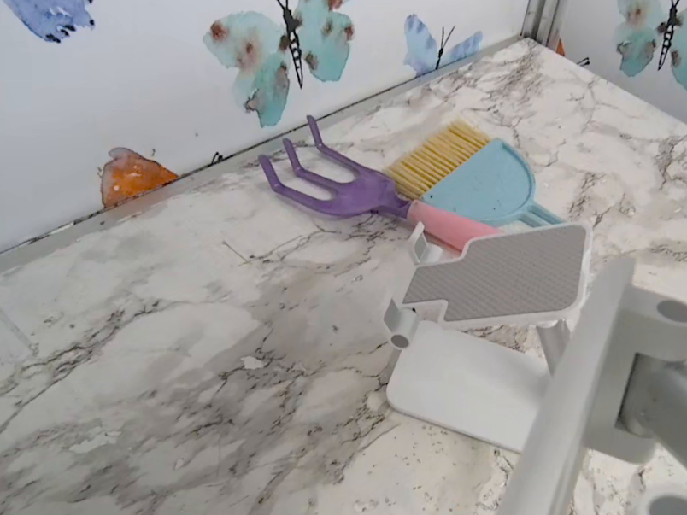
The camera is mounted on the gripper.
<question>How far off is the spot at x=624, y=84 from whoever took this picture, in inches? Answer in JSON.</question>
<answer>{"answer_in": 27.0}</answer>
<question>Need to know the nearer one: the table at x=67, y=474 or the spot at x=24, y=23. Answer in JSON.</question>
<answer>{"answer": "table at x=67, y=474"}</answer>
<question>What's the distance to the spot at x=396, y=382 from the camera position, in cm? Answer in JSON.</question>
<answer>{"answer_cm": 33.0}</answer>
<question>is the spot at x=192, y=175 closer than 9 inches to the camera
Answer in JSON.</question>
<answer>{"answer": false}</answer>
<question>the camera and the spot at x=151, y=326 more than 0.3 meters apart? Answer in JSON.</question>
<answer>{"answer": true}</answer>
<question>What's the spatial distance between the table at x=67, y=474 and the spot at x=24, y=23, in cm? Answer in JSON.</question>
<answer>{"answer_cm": 23.7}</answer>
